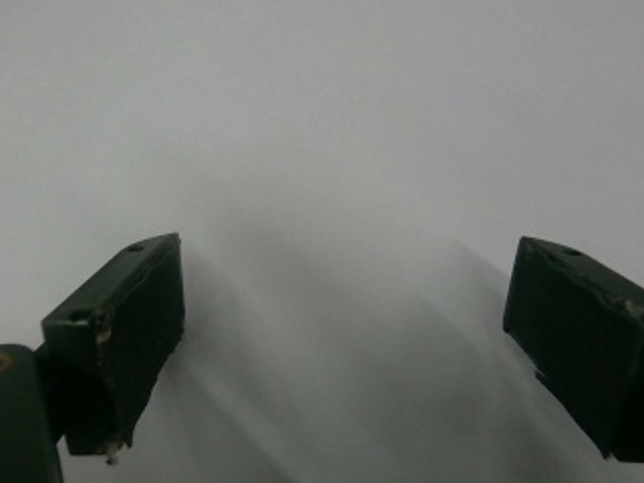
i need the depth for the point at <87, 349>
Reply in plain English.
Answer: Maybe 0.059 m.
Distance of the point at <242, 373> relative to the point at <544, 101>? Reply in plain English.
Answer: 0.158 m or so.
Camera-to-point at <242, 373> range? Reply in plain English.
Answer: It's roughly 0.121 m from the lens.
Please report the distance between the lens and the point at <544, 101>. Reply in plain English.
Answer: The depth is 0.181 m.
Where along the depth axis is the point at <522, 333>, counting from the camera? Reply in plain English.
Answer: About 0.097 m.
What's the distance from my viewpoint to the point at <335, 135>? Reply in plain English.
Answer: I'd estimate 0.158 m.
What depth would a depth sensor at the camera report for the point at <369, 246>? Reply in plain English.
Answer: Estimated at 0.141 m.
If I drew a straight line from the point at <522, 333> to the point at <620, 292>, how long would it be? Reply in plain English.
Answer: I'd say 0.025 m.
